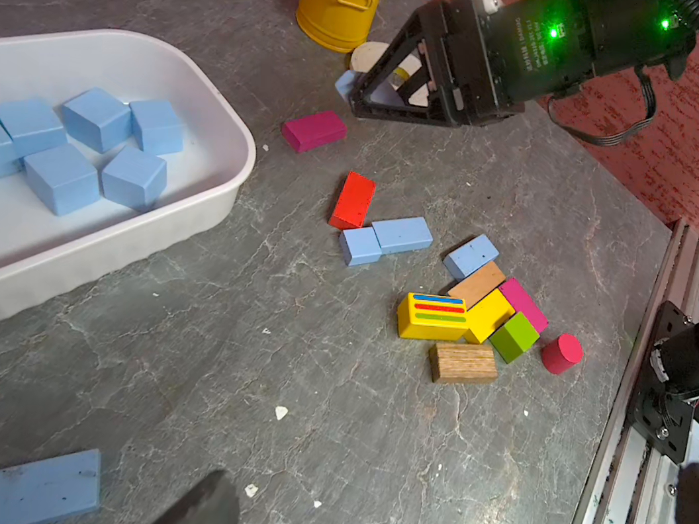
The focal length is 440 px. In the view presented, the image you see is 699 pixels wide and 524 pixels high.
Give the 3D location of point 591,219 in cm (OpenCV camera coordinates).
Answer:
(33.8, -5.4, 56.9)

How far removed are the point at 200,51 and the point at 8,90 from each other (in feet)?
0.58

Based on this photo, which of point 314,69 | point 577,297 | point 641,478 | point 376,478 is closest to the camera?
point 376,478

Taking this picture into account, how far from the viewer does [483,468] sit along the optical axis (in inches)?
14.26

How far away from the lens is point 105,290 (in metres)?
0.36

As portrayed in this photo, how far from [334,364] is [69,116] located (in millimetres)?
269

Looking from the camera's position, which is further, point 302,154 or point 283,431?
point 302,154

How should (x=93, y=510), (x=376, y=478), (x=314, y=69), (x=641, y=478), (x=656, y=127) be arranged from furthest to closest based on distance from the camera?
(x=656, y=127) > (x=314, y=69) > (x=641, y=478) > (x=376, y=478) > (x=93, y=510)

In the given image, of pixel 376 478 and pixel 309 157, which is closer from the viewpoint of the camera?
pixel 376 478

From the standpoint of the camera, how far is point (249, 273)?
396mm

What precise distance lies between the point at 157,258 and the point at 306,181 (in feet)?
0.48

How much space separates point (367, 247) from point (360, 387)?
4.67 inches

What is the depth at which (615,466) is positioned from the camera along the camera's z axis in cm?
39.6

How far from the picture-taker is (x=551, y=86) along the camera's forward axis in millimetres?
245

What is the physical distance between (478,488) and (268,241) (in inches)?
10.27

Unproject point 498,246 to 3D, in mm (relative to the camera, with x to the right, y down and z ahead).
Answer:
(171, -16, 491)

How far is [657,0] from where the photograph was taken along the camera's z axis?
0.20m

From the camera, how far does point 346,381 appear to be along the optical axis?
37.1 cm

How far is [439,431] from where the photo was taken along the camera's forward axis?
36.8cm

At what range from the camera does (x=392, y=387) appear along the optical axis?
377 millimetres

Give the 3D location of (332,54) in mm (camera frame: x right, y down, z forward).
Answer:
(-18, -246, 574)

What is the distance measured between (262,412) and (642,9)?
33.9cm

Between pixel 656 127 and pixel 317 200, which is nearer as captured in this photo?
pixel 317 200
